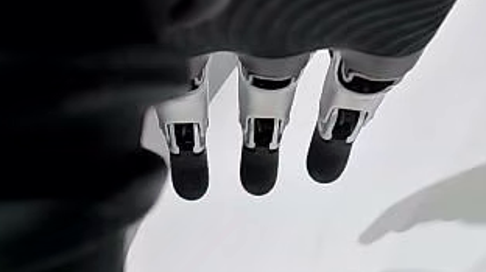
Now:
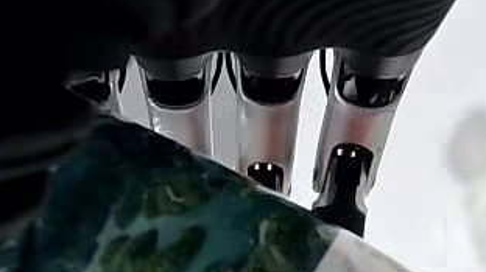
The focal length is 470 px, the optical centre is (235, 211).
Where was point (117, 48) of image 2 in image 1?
on the gripper
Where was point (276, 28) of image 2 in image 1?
on the gripper
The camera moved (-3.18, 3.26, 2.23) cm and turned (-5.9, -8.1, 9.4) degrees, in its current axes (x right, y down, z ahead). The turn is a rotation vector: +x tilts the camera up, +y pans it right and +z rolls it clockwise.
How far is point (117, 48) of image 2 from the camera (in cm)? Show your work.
Same point in image 1: it moves with the camera, so can't triangulate
Depth by eye ≈ 5.4 cm
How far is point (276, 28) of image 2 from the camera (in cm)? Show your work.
Same point in image 1: it moves with the camera, so can't triangulate
Depth by eye ≈ 7.5 cm
